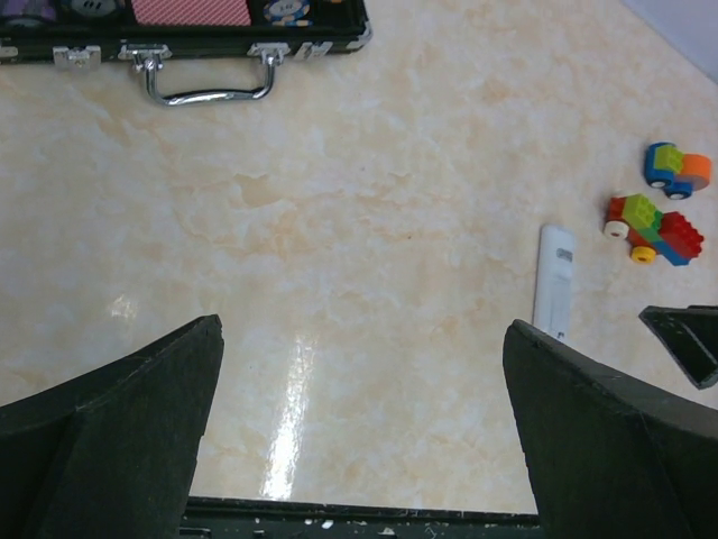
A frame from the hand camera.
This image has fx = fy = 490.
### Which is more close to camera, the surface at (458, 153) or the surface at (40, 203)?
The surface at (40, 203).

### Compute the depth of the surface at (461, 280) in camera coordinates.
19.9 in.

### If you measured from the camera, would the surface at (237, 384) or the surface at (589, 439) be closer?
The surface at (589, 439).

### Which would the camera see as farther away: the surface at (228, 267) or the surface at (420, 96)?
The surface at (420, 96).

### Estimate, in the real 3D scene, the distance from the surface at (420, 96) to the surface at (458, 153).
2.8 in.

